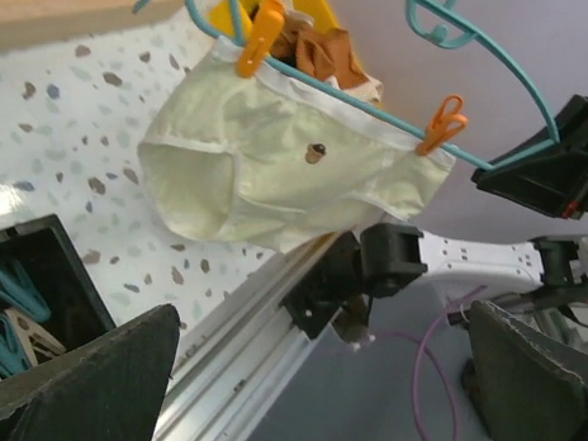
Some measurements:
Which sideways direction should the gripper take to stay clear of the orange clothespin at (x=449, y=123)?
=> left
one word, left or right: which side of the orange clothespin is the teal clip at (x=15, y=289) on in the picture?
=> left
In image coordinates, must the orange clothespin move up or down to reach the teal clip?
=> down
